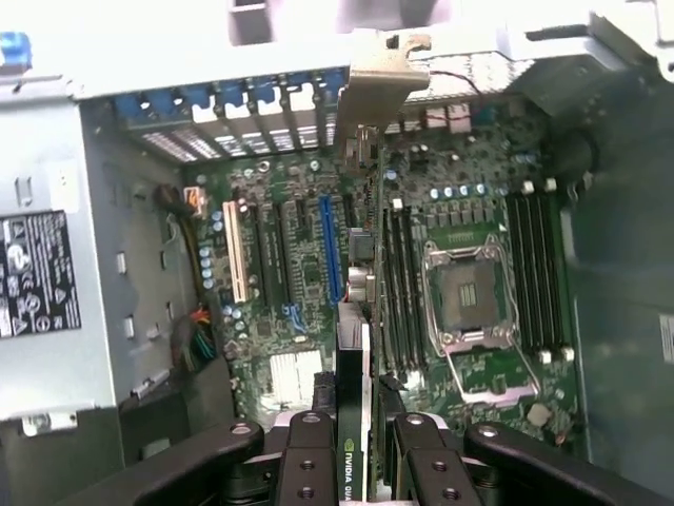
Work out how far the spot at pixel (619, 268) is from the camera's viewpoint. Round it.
Around 30 centimetres.
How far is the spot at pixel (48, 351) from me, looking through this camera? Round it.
The spot at pixel (48, 351) sits about 22 centimetres away.
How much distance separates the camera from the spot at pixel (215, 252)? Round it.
36 centimetres from the camera.
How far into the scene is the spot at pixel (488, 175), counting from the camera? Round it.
Roughly 37 centimetres from the viewpoint.
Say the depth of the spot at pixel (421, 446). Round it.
Depth: 9 centimetres.
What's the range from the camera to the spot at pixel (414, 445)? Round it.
Maybe 9 centimetres.
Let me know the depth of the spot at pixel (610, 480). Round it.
That's 8 centimetres.
